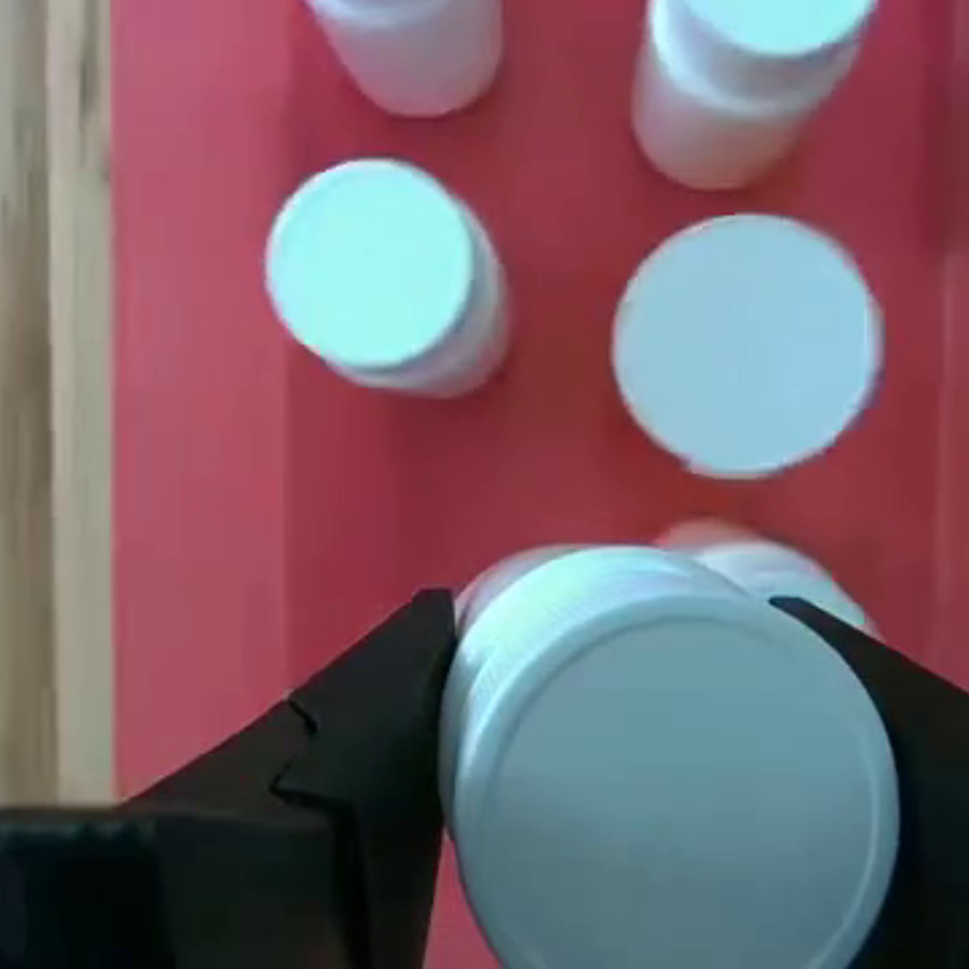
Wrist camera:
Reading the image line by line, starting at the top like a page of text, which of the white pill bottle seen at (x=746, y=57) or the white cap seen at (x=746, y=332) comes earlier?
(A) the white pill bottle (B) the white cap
(A) the white pill bottle

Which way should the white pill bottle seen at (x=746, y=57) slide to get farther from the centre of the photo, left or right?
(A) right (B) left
(A) right

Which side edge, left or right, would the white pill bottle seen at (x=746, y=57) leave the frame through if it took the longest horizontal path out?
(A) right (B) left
(B) left

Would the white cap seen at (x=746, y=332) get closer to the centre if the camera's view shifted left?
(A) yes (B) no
(B) no

